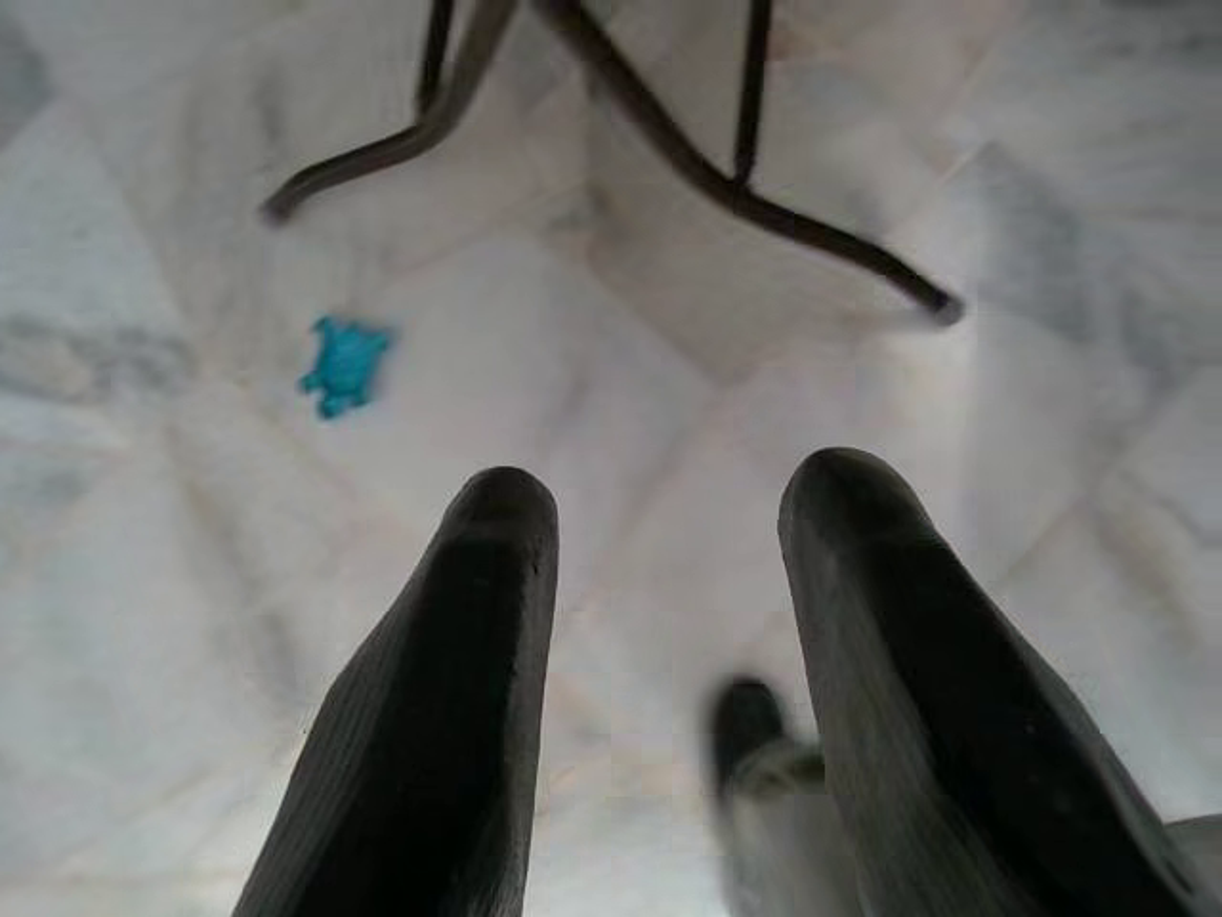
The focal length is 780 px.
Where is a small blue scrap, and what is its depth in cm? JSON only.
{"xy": [350, 348], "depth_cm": 71.5}
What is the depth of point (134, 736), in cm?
68.3
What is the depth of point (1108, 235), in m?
0.81
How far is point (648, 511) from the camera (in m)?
0.68
